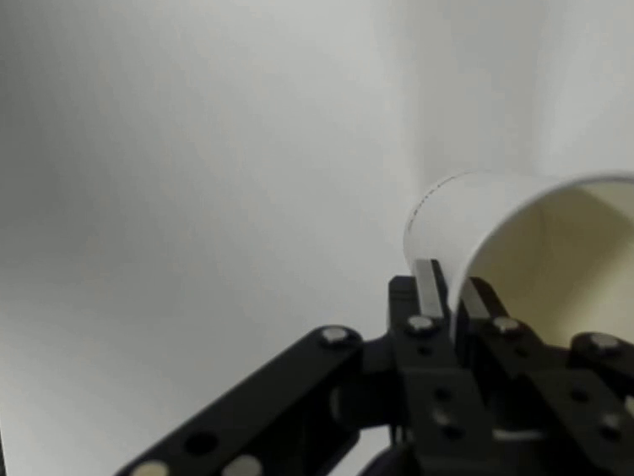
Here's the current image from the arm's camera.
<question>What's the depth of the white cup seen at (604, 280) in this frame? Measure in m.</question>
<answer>0.206 m.</answer>
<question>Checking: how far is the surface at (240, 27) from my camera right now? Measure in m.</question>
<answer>0.307 m.</answer>
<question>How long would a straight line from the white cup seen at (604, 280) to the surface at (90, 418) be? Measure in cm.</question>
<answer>34.5 cm.</answer>
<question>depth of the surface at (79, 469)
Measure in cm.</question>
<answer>42.0 cm.</answer>
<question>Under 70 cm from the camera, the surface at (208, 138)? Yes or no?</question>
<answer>Yes.</answer>
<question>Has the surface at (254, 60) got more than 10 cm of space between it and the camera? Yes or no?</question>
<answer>Yes.</answer>
